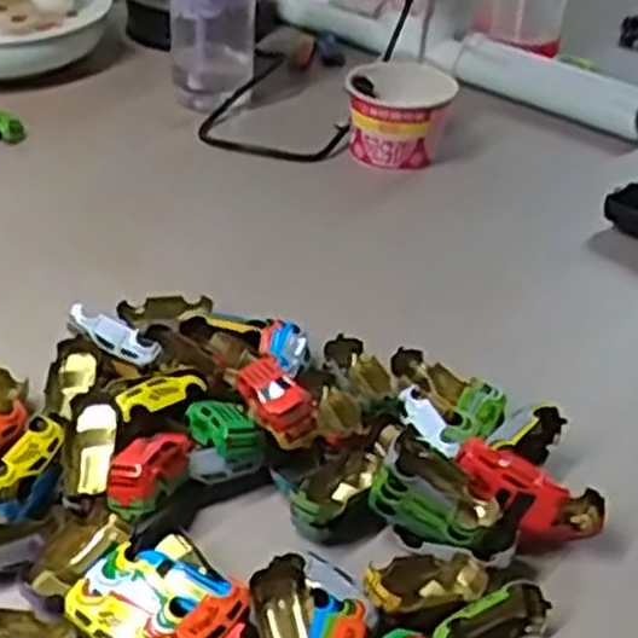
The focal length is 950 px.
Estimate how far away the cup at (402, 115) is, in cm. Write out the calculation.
Edges: (344, 87), (459, 87)
Actual size ~ 10.1 cm
Size in pixels = 459 - 344 = 115 px
Distance = focal length * actual size / size in pixels = 950 * 10.1 / 115 = 83.4 cm
